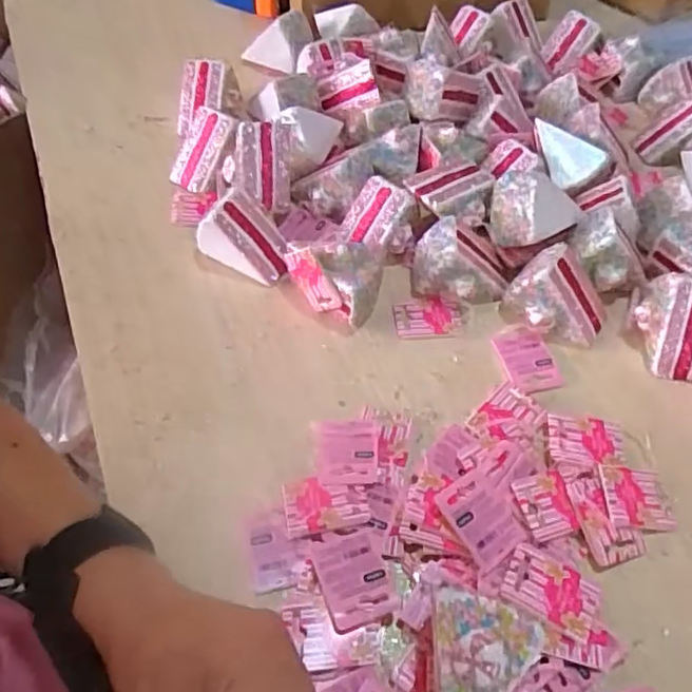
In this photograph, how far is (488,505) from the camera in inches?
18.36

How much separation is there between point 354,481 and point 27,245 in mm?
793

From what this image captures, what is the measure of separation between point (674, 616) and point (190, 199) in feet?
1.95

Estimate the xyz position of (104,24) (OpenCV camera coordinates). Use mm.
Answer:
(-368, -490, 966)

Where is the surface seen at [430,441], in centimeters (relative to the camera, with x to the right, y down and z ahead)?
(6.9, 7.8, 51.6)

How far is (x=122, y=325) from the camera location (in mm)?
600

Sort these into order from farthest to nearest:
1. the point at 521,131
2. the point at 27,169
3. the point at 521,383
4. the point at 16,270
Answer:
the point at 16,270 > the point at 27,169 > the point at 521,131 > the point at 521,383

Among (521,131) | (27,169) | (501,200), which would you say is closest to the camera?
(501,200)

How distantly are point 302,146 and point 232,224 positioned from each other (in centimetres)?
14.9

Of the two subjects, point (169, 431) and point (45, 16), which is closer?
point (169, 431)

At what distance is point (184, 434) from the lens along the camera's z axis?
1.719 ft

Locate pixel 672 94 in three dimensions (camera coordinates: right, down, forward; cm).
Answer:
(42.1, -32.4, 81.7)

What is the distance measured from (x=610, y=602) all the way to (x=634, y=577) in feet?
0.10

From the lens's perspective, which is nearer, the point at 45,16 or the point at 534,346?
the point at 534,346

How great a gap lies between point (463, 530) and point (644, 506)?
14.9 centimetres

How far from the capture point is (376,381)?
0.56m

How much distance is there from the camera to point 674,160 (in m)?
0.76

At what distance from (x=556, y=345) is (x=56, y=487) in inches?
17.33

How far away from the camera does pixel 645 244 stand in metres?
0.67

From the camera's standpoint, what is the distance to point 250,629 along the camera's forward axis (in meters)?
0.28

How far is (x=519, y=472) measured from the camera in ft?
1.60

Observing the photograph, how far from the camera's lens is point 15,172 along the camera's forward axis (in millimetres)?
948

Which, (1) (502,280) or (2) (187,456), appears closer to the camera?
(2) (187,456)
